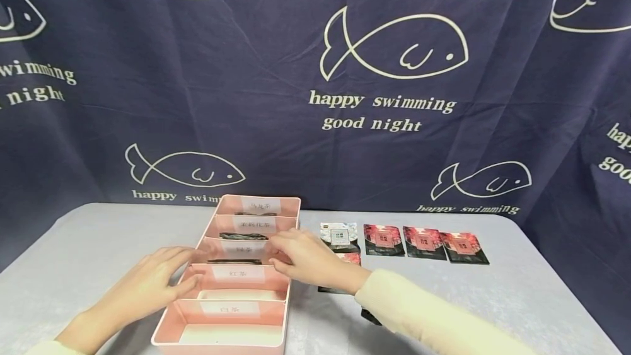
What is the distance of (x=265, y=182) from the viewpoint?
0.624m

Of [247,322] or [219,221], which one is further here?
[219,221]

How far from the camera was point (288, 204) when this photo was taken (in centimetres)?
61.3

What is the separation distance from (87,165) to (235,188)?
30.3cm

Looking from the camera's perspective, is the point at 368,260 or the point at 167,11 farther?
the point at 368,260

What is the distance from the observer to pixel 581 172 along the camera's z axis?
513 mm

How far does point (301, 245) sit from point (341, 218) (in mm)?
271

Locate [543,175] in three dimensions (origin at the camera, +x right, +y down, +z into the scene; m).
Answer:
(0.506, -0.004, 0.629)

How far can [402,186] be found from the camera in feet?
2.067

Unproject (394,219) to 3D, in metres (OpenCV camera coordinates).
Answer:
(0.182, 0.108, 0.672)

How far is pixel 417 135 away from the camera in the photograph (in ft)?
1.794

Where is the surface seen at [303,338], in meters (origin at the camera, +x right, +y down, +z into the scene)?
(-0.017, 0.266, 0.441)

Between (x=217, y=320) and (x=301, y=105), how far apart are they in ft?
1.288

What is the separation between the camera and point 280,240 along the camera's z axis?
42.9 centimetres

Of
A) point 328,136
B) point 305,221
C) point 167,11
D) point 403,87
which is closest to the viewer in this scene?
point 167,11

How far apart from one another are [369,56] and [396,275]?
0.359 meters

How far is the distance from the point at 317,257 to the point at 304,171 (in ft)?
0.800

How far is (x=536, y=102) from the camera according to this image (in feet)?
1.746

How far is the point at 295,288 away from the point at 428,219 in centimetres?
35.5

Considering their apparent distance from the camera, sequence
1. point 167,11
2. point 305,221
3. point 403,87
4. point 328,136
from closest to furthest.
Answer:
point 167,11
point 403,87
point 328,136
point 305,221

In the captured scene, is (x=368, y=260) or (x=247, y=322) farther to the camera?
(x=368, y=260)

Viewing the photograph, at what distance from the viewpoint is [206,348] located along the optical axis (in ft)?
1.314

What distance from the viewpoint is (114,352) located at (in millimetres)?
427
